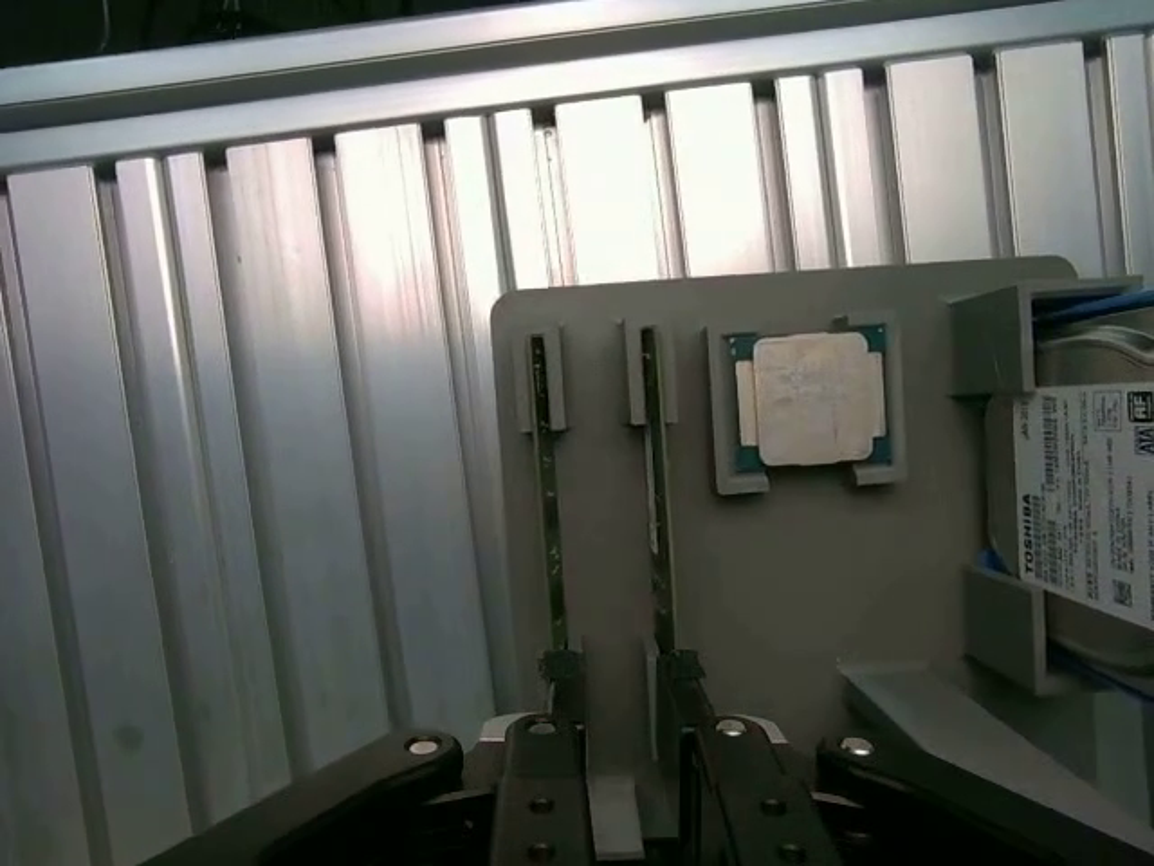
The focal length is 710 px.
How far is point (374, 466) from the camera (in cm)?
25.9
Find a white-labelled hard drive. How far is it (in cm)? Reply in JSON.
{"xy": [1091, 506], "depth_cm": 19.3}
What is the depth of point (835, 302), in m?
0.25
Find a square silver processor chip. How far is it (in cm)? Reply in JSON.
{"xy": [812, 403], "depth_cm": 23.5}
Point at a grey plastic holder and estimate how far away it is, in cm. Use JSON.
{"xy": [794, 596], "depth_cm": 25.1}
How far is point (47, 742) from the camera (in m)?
0.26
